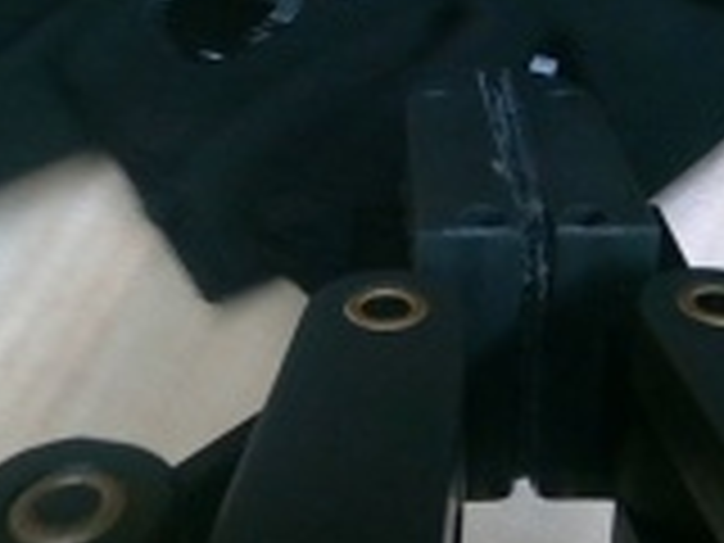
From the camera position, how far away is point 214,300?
0.416 ft

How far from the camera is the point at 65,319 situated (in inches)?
5.02

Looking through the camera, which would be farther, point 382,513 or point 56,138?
point 56,138

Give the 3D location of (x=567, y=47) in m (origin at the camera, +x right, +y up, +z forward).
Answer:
(0.027, 0.029, 0.125)

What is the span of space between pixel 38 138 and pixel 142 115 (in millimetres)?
21

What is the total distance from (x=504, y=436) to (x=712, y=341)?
24mm

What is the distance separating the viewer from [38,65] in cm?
10.9

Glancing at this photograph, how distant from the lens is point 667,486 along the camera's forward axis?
0.079 metres

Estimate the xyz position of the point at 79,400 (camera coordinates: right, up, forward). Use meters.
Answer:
(-0.035, -0.016, 0.128)

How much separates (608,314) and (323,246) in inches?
1.57

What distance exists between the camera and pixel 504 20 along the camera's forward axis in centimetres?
12.3

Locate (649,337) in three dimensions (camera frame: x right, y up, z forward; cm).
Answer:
(2.2, -0.5, 7.4)

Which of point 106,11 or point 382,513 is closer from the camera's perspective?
point 382,513

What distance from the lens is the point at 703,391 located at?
2.62 inches

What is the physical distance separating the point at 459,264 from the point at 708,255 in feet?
0.219

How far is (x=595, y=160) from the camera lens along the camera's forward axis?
0.091 metres

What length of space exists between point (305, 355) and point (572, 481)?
1.28 inches

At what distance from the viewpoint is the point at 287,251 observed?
11.4cm

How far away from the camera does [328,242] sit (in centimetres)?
11.5
